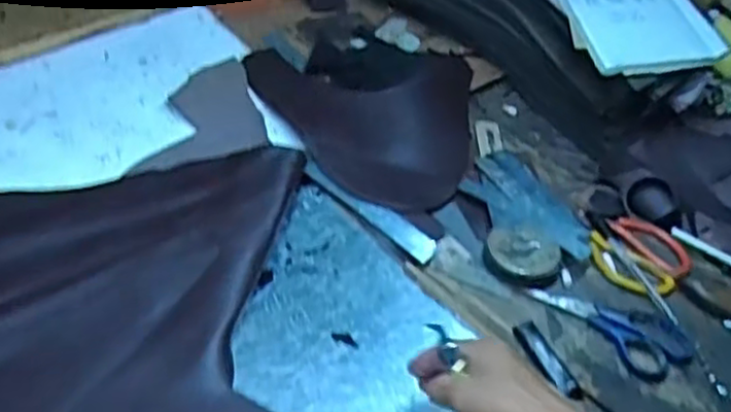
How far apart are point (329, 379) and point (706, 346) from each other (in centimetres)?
35.9

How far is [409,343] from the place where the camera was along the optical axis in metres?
0.664

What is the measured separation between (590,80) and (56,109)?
0.619 metres

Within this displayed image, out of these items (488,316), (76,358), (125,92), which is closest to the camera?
(76,358)

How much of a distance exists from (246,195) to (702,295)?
46.8 centimetres

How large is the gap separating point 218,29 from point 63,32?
188mm

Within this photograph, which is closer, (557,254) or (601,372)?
(601,372)

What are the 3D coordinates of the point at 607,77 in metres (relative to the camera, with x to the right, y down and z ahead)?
(0.276, -0.146, 0.838)

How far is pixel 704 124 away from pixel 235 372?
658mm

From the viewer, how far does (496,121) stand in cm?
97.6

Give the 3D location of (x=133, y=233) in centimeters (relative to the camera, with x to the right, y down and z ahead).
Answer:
(-22.5, 2.6, 71.4)

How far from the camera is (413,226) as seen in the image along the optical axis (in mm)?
777

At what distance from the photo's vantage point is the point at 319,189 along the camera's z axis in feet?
2.584

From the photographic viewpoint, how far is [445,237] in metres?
0.787

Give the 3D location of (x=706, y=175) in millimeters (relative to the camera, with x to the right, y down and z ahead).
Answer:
(406, -36, 876)

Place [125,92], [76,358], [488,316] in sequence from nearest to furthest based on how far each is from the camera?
1. [76,358]
2. [488,316]
3. [125,92]

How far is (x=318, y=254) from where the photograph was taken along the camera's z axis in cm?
73.5

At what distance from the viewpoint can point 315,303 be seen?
2.275 ft

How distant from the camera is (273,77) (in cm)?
86.7

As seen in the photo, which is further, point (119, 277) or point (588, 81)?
point (588, 81)

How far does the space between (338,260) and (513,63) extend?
1.384 feet

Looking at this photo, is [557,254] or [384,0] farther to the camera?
[384,0]

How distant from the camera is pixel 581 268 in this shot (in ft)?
2.496
